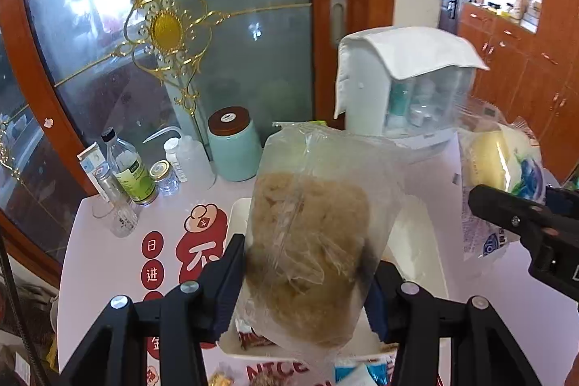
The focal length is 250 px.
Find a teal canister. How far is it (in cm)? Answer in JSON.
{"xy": [233, 145], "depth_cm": 47.3}
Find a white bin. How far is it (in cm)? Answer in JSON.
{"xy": [435, 259], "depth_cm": 31.3}
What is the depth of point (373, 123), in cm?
45.1
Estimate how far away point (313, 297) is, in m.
0.08
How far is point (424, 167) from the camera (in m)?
0.54
